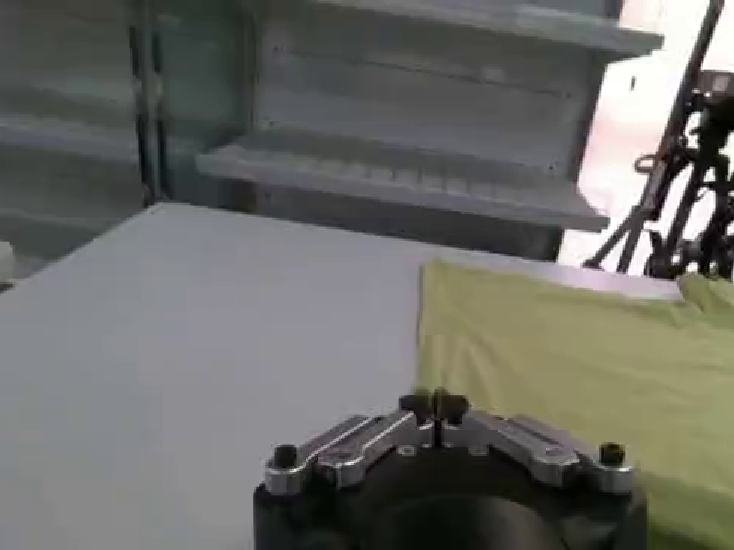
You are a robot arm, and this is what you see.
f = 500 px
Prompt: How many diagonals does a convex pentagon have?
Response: A convex pentagon has five diagonals.

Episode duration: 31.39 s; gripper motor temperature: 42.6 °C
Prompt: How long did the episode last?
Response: The episode lasted 31.39 s.

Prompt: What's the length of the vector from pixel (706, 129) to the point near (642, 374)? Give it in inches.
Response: about 38.0 in

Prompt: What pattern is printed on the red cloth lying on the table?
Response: The cloth is plain yellow-green, not red.

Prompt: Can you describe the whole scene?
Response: A black and silver gripper points toward a light-coloured table with a yellow-green cloth spread over its right side. Grey, empty shelving stands behind the table. Black tripod-like equipment is visible in front of a bright area at the upper right.

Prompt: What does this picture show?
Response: A robot gripper is held over a pale table partly covered by a yellow-green cloth, with empty shelves behind it.

